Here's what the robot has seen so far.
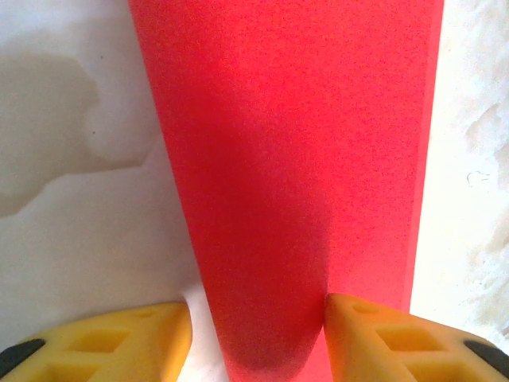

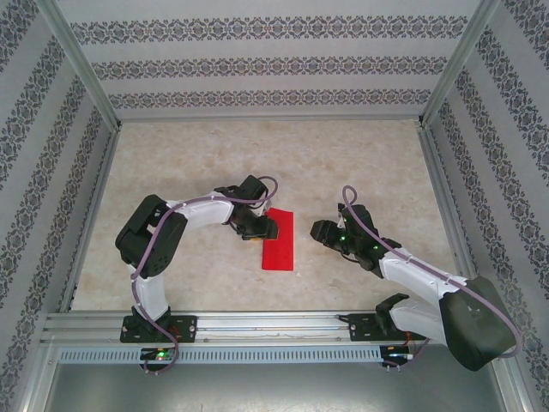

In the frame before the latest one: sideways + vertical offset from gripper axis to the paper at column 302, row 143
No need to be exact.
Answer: Before approaching the paper at column 302, row 143, the arm must first move 1 centimetre to the right and 5 centimetres up.
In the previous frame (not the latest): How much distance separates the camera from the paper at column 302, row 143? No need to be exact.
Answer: The distance from the camera to the paper at column 302, row 143 is 8 centimetres.
